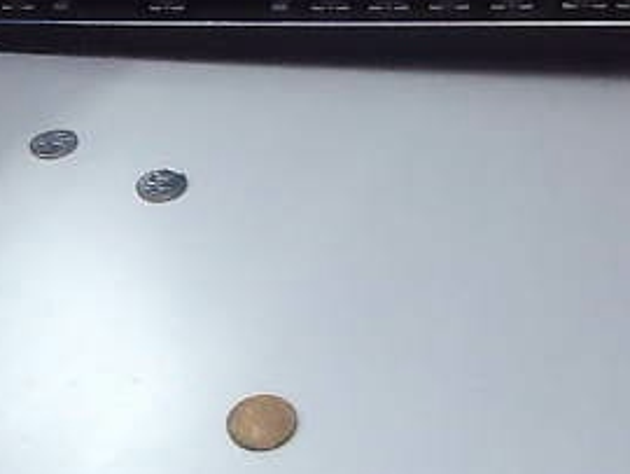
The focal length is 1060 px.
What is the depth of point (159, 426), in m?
0.306
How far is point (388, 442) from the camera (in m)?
0.292
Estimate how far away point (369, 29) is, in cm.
41.2
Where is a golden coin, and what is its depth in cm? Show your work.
Location: (262, 423)
Edge pixels: (227, 422), (297, 422)
Size in pixels = 297 - 227 = 70 px
True size ~ 2.0 cm
Depth = focal length * true size / size in pixels = 1060 * 2.0 / 70 = 30.3 cm
